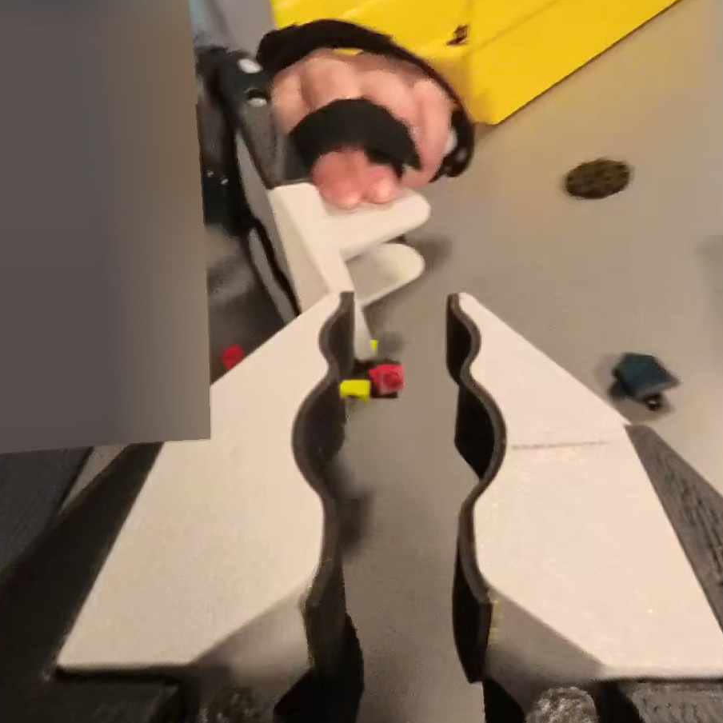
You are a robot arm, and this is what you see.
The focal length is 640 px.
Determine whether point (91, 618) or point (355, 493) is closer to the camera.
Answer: point (91, 618)
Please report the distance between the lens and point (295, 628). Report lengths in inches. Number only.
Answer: 3
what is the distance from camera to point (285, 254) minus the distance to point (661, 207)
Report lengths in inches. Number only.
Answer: -3
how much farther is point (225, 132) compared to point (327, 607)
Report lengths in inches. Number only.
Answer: 7
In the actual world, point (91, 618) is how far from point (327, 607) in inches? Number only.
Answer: 1
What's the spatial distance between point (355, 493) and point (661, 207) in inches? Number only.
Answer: 8
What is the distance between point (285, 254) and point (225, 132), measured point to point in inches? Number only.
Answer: 3
